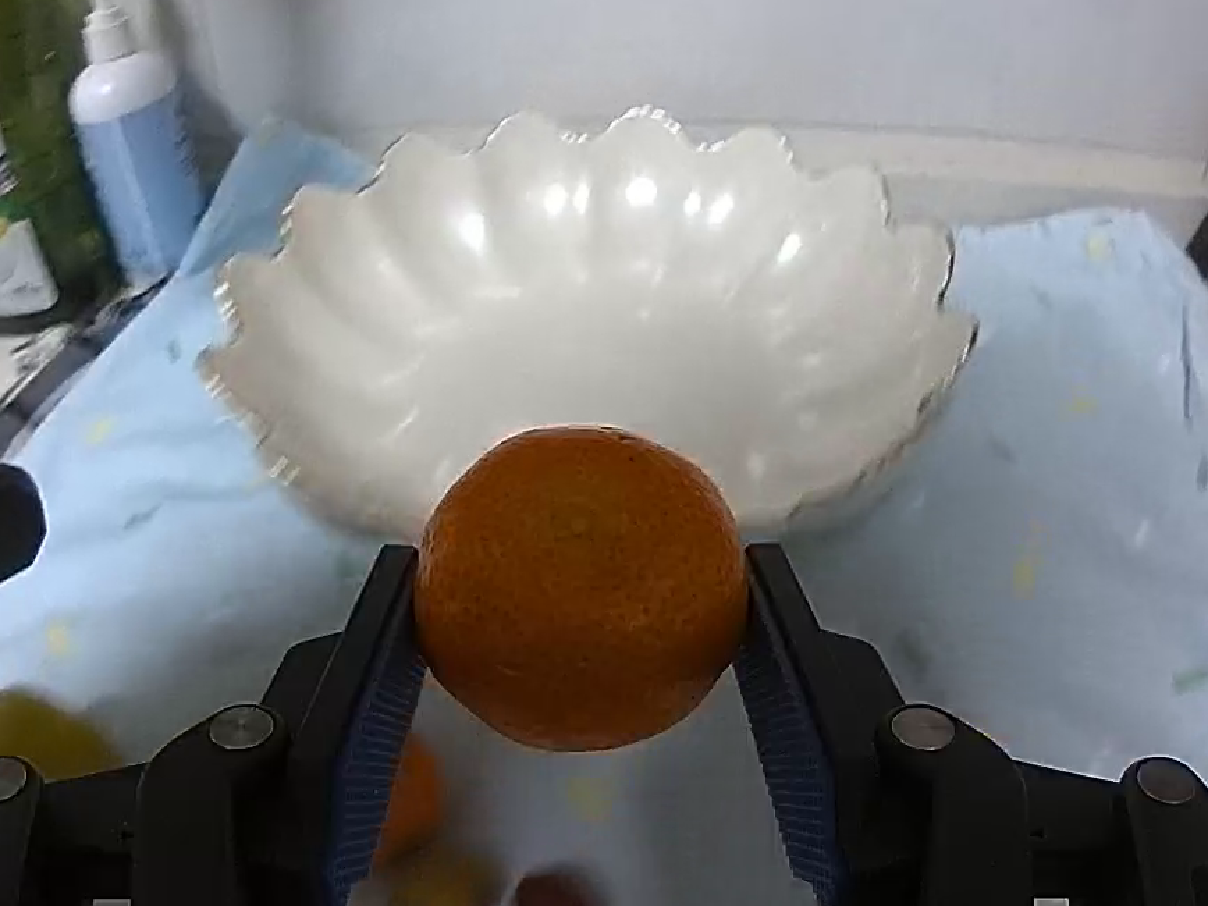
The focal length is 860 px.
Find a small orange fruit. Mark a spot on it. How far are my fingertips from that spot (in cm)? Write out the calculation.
Where the fingertips would meet: pixel (587, 569), depth ≈ 12.9 cm
Small orange fruit: pixel (579, 583), depth ≈ 9.7 cm
Forward = object depth - fingertip depth = 9.7 - 12.9 = -3.2 cm
Right of the fingertips ≈ -0.1 cm
Down from the fingertips ≈ -0.7 cm
Distance = √(forward² + right² + down²) = √((-3.2)² + (-0.1)² + (-0.7)²) = 3.3 cm
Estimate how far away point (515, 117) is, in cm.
42.9
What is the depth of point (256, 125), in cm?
45.9
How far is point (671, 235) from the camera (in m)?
0.415
